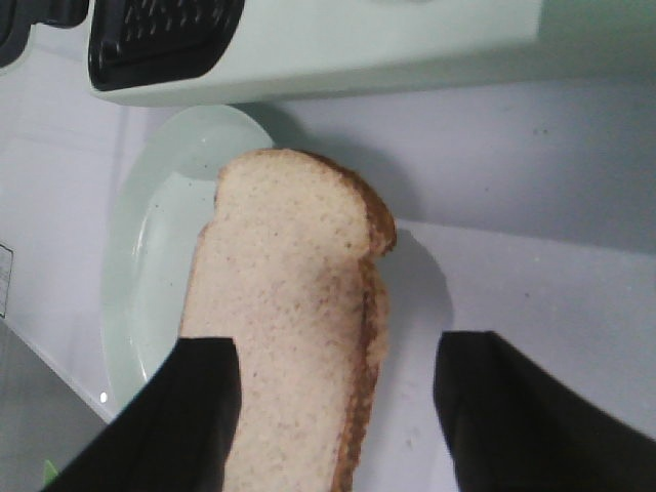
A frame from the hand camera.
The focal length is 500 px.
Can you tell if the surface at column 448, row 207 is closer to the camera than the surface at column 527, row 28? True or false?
false

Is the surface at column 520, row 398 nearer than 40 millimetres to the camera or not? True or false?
false

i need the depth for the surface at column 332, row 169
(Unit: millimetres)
181

